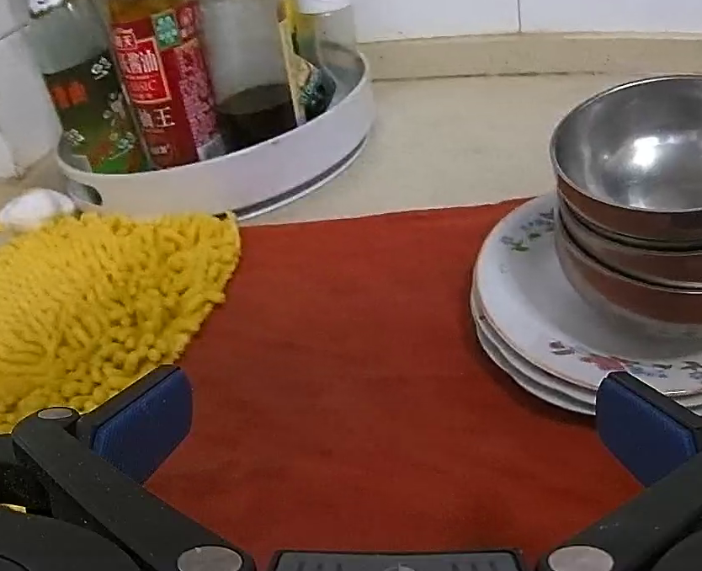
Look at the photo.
Estimate the distance between the camera and the spot at (497, 484). Measure in centimetres. Number only. Answer: 25.1
Does this frame include the yellow chenille mat? Answer: yes
How do the spot at (289, 275) and the spot at (77, 516) compare, which is closer to the camera? Answer: spot at (77, 516)
Give a pixel on the red cloth, and its distance along the optical axis in centimetres. Answer: (368, 335), 33.4cm
